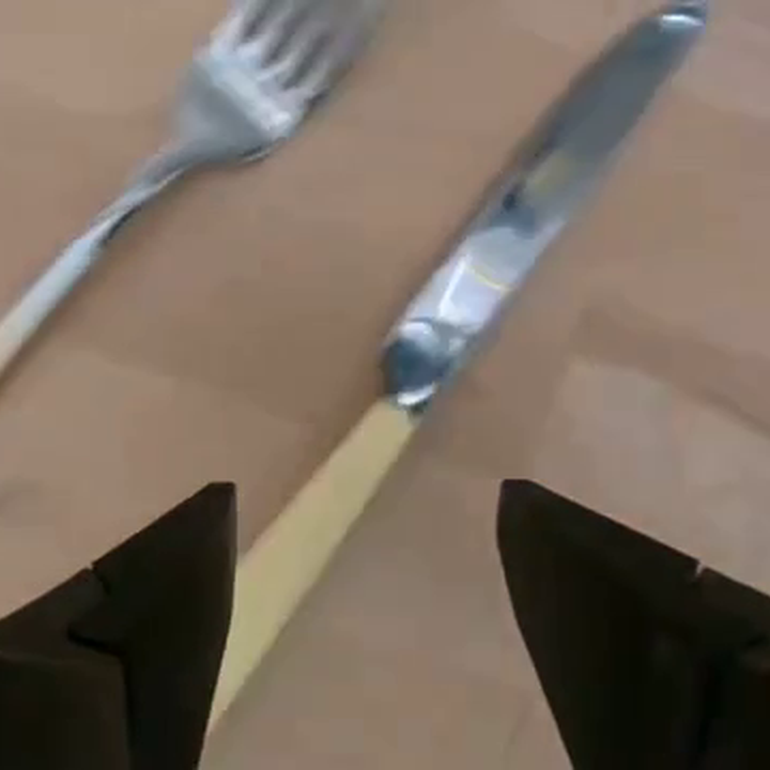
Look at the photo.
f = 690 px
- For a person standing where the camera is and facing the same way, which hand, left or right, is farther from the orange-handled fork at x=48, y=300?
- Right
- To push the orange-handled fork at x=48, y=300 away from the knife at x=469, y=279, which side of the orange-handled fork at x=48, y=300 does my hand go on, left or right, from the camera's view?
- Right
